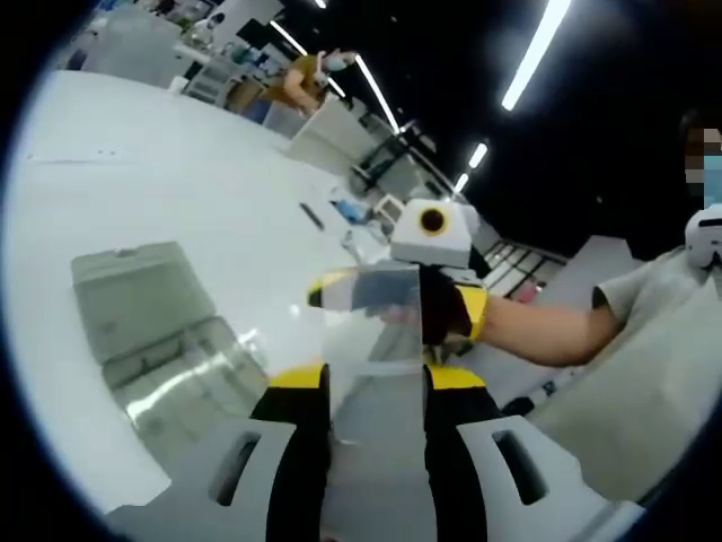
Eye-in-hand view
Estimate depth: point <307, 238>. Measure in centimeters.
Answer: Estimated at 62.7 centimeters.
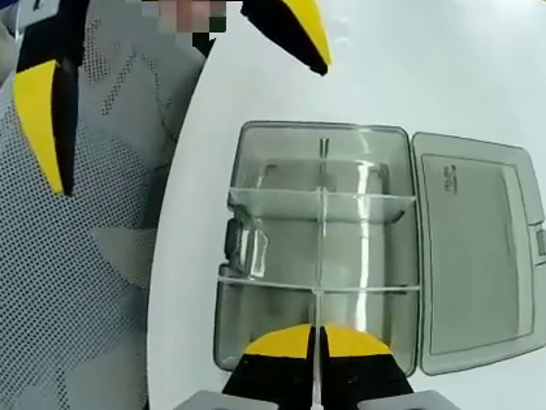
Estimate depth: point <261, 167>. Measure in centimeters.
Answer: Estimated at 22.5 centimeters.
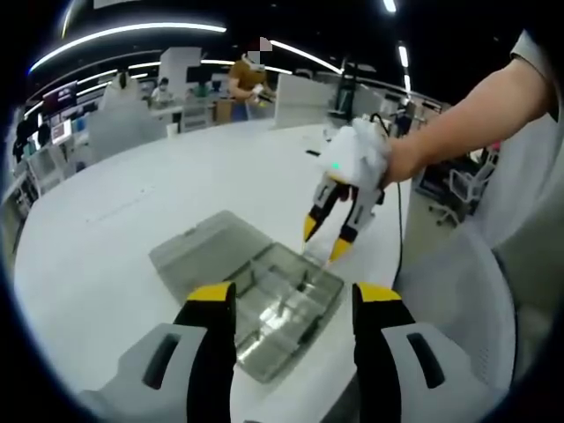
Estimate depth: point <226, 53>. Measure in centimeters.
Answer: Estimated at 303.9 centimeters.
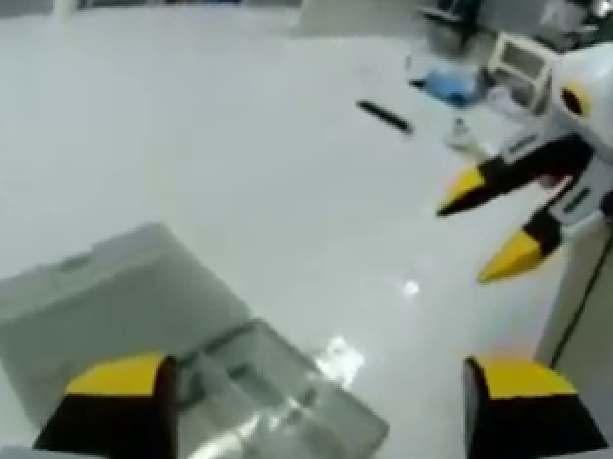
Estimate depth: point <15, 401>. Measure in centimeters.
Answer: Estimated at 22.1 centimeters.
